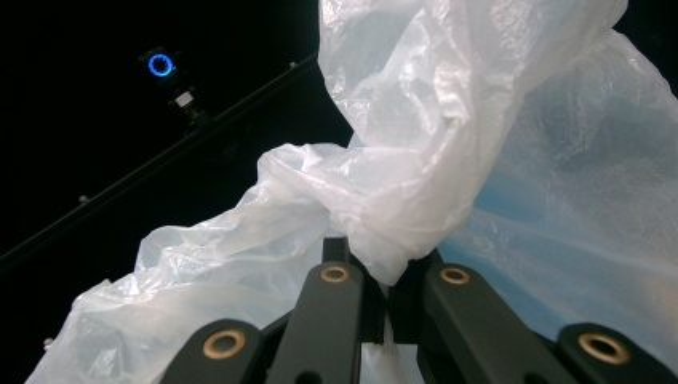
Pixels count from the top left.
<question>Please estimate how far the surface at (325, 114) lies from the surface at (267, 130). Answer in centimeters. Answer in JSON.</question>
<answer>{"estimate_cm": 19.7}</answer>
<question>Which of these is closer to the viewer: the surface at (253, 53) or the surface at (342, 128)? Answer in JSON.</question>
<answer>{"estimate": "surface at (253, 53)"}</answer>
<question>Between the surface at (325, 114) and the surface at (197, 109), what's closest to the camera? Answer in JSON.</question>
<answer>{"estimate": "surface at (197, 109)"}</answer>
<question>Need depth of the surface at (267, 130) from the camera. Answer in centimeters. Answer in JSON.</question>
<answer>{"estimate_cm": 107.1}</answer>
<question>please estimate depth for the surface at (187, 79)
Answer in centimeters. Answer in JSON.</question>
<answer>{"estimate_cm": 94.0}</answer>
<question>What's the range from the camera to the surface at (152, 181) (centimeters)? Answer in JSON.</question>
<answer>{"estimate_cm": 94.0}</answer>
